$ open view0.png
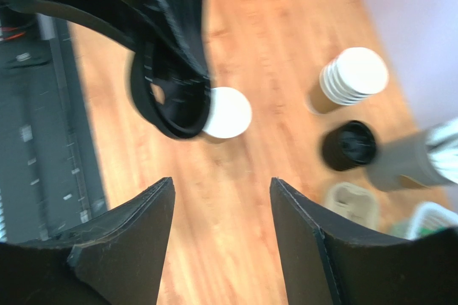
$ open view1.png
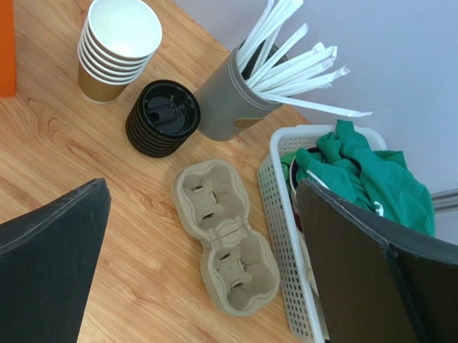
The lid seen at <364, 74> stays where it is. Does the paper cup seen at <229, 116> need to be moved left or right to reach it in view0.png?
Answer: Right
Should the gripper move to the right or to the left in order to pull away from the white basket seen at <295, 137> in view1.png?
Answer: Left
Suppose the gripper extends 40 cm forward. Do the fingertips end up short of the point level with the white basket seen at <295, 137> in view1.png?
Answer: No
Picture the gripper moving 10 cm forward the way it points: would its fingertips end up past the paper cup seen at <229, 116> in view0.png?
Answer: No
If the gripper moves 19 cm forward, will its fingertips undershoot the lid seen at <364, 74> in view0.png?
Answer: Yes
